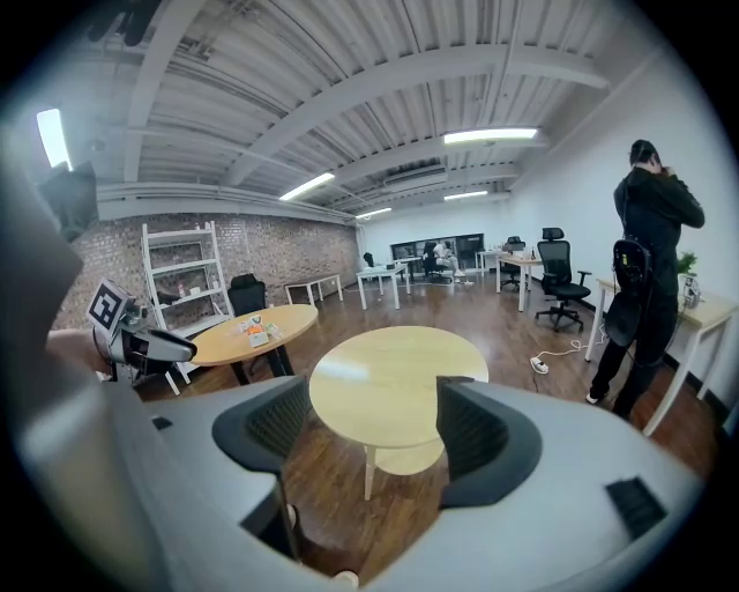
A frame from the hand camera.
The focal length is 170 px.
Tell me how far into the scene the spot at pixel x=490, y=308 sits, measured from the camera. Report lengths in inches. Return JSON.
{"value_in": 97.9}
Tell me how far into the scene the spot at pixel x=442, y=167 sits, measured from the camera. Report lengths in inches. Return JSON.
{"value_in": 118.0}
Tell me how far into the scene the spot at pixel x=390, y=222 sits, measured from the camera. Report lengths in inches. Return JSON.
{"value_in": 231.1}
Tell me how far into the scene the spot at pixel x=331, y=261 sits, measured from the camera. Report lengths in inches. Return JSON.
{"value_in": 218.7}
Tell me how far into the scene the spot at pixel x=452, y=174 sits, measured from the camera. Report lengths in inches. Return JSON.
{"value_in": 142.2}
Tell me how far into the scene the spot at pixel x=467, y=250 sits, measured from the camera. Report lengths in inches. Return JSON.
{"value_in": 205.0}
